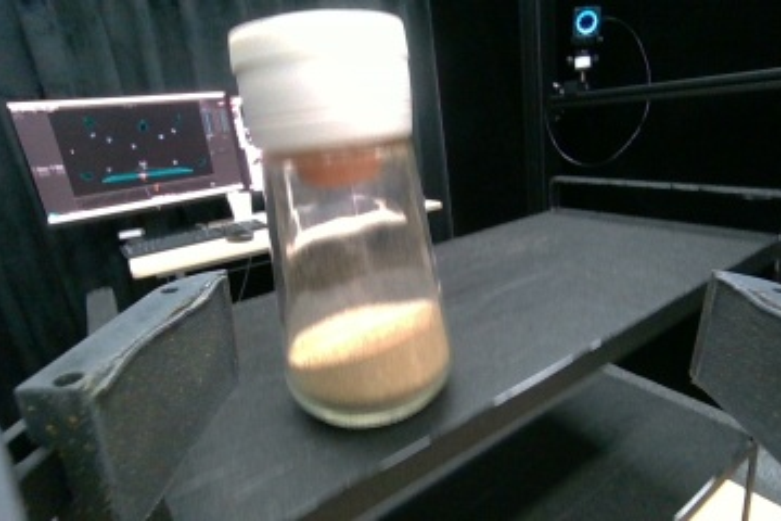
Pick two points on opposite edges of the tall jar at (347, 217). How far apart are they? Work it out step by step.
Actual span ≈ 5.1 cm
Endpoints: (269, 229), (423, 207)
Span in the image = sqrt((423 - 269)^2 + (229 - 207)^2) = 156 px
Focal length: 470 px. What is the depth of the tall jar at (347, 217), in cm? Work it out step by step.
Depth = focal length * actual span / span in the image = 470 * 5.1 / 156 = 15.4 cm
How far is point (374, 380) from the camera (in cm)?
15.5
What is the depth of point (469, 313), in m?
0.25
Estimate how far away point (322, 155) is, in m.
0.14
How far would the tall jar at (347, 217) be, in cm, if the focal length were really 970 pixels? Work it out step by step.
Depth = focal length * actual span / span in the image = 970 * 5.1 / 156 = 31.7 cm
